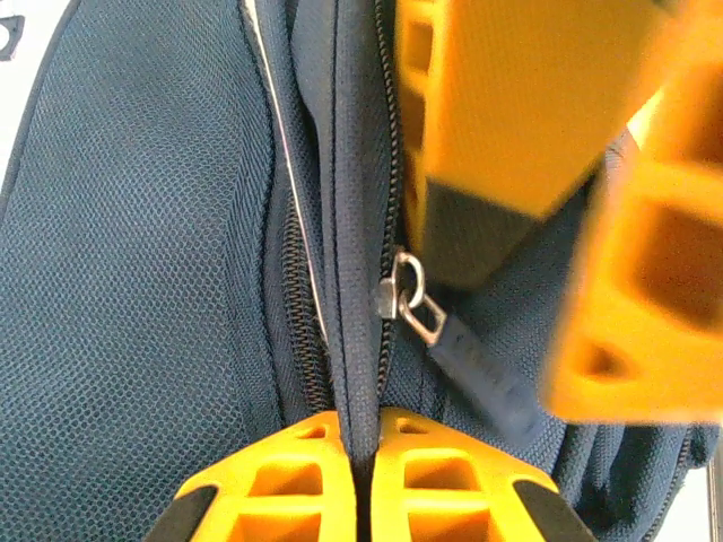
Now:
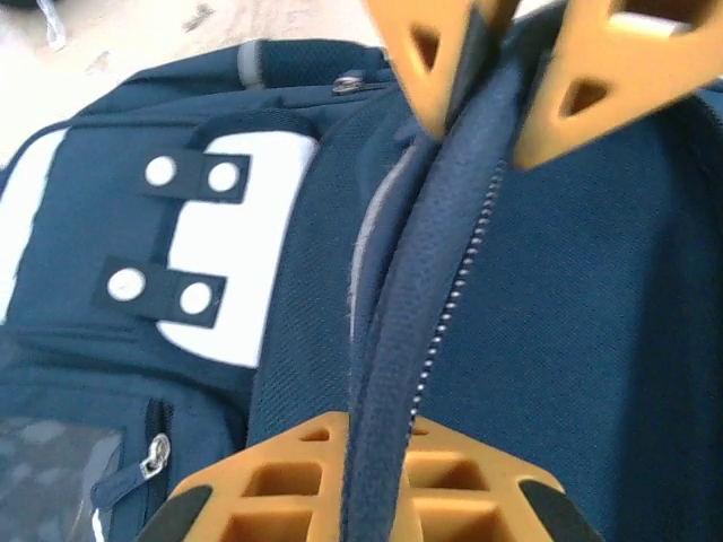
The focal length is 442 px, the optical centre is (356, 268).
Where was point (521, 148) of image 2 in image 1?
moved
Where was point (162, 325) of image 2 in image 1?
out of view
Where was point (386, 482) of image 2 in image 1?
on the gripper
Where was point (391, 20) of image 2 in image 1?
moved
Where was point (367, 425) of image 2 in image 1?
on the gripper
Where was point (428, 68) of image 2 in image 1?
moved
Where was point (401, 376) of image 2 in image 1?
moved
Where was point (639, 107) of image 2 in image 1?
moved
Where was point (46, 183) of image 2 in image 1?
out of view
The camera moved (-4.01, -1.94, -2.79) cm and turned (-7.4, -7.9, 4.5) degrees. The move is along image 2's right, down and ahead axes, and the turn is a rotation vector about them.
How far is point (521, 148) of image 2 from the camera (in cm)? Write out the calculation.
In image 1: it moved, so can't triangulate
Depth: about 6.9 cm
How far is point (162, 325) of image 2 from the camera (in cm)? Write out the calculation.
In image 1: out of view, so can't triangulate
Depth: about 20.2 cm
